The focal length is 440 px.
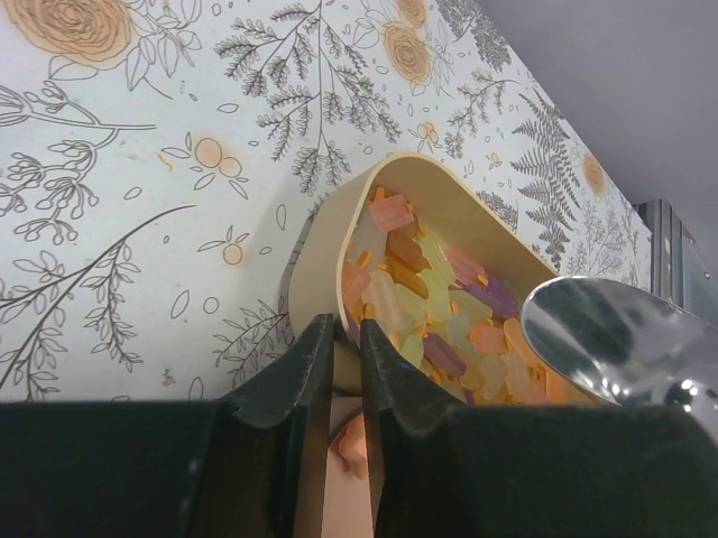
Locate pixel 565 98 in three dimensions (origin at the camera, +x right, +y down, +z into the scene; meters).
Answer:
(0.206, -0.168, 0.417)

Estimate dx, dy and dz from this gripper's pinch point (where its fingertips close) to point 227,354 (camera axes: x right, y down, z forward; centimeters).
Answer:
(-4.5, 1.3, 1.5)

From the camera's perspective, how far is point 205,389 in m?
0.157

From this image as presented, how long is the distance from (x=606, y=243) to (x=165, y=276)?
0.379 metres

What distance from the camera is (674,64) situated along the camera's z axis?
367 millimetres

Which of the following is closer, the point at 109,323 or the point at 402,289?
the point at 109,323

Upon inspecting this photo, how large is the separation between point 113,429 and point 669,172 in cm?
56.7

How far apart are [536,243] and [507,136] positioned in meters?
0.082

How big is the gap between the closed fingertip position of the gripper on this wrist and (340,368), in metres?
0.016

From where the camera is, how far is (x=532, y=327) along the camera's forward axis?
0.603ft

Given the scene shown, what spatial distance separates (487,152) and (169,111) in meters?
0.211

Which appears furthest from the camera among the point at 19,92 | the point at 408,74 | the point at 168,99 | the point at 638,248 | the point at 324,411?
the point at 638,248

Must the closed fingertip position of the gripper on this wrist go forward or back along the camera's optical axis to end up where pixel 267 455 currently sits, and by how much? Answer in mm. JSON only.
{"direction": "back", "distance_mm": 103}

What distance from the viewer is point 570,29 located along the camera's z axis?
368mm

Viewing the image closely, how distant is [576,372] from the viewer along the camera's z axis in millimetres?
174

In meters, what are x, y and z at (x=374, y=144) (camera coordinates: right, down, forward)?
(0.013, -0.069, 0.235)

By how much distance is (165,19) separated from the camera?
17.7 centimetres

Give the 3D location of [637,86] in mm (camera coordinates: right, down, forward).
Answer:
(259, -168, 391)

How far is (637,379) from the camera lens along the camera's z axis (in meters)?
0.175

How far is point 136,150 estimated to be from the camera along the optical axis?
0.159 m

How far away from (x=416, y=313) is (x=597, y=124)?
35.9 centimetres

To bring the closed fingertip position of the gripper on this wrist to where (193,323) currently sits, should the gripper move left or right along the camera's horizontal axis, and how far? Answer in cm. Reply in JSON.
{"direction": "left", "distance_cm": 5.6}

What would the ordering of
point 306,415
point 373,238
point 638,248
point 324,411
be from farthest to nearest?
point 638,248
point 373,238
point 324,411
point 306,415

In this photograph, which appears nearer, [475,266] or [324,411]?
[324,411]

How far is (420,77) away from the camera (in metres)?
0.272

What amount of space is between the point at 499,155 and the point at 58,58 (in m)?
0.262

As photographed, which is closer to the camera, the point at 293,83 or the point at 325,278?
the point at 325,278
